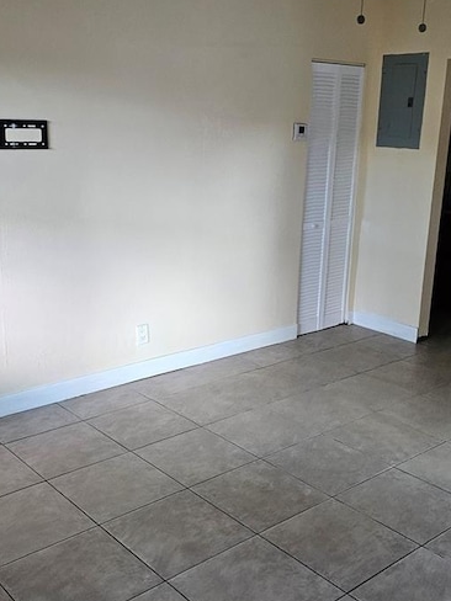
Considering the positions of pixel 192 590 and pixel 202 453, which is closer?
pixel 192 590

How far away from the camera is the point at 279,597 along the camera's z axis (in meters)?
2.36

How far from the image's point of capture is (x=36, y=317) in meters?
3.70

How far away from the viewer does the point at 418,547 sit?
2.67 m

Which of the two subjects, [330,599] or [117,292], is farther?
[117,292]

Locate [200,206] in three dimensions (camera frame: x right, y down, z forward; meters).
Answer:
(-0.17, -0.61, 4.29)

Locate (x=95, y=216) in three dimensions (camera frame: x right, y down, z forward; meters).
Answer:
(-0.75, -0.49, 3.80)

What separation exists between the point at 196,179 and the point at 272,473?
1.95 m

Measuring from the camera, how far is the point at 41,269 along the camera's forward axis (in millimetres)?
3648

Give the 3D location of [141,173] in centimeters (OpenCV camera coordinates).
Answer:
(-51, -76, 394)

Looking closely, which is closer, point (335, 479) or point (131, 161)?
point (335, 479)

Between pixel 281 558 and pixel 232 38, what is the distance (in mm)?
3124

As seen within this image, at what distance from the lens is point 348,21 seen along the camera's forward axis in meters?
4.80

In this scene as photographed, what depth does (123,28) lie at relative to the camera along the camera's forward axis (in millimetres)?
3685

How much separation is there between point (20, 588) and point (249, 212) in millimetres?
2915

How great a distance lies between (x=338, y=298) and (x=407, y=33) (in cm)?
207

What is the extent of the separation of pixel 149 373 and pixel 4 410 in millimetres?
983

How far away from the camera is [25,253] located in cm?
357

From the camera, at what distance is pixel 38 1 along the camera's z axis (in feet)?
11.0

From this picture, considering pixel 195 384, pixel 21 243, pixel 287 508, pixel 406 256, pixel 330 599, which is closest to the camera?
pixel 330 599

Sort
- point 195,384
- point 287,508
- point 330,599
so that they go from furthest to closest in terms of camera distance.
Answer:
1. point 195,384
2. point 287,508
3. point 330,599

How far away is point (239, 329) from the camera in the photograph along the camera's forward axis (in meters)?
4.78

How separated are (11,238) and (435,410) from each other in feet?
8.60
